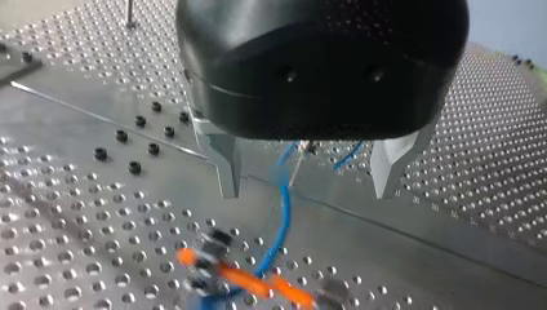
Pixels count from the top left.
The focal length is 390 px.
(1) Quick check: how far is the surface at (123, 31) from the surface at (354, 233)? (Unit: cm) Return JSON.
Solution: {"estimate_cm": 39.1}
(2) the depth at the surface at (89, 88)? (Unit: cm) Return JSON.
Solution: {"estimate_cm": 39.7}
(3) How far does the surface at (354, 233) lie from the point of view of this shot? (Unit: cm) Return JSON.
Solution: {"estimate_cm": 33.7}
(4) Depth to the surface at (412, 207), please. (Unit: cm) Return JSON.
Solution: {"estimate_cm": 38.3}
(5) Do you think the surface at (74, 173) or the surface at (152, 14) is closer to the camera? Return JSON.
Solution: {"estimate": "surface at (74, 173)"}
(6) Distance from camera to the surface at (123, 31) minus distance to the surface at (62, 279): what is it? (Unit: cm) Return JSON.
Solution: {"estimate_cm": 26.9}
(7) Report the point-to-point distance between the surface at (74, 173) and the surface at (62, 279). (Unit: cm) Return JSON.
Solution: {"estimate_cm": 9.7}
